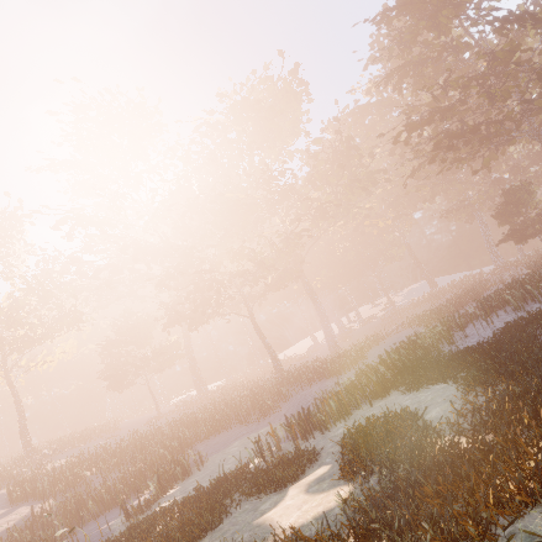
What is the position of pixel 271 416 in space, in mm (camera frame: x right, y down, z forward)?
(-18, 10077, 26867)

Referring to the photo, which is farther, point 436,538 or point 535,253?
point 535,253

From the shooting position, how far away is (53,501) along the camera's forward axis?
23.1m

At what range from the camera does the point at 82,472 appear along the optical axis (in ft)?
96.0

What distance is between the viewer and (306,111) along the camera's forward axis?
53039 millimetres

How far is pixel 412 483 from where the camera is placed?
22.9ft

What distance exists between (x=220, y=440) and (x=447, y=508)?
22835 mm

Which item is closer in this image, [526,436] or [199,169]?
[526,436]

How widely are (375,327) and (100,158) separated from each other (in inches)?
1737

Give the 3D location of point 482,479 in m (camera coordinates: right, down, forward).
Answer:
(3.32, 3.29, 6.13)

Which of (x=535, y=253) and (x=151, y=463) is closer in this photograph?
(x=151, y=463)

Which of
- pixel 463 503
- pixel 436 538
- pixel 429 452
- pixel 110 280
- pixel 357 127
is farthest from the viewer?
pixel 357 127

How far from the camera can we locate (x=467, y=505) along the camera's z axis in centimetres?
555

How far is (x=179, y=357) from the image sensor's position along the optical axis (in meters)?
49.5

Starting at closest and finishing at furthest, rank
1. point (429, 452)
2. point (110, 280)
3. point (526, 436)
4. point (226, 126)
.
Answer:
point (526, 436)
point (429, 452)
point (110, 280)
point (226, 126)

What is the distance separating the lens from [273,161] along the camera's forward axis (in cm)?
5288

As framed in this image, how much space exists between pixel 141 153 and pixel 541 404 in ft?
168

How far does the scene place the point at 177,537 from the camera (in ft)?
33.2

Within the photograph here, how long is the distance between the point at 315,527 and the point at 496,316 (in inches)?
689

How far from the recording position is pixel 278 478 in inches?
424

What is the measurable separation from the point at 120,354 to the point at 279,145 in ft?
114

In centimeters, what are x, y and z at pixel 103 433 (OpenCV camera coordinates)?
(-1957, 1900, 4501)

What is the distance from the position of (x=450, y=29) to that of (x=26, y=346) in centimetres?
4651
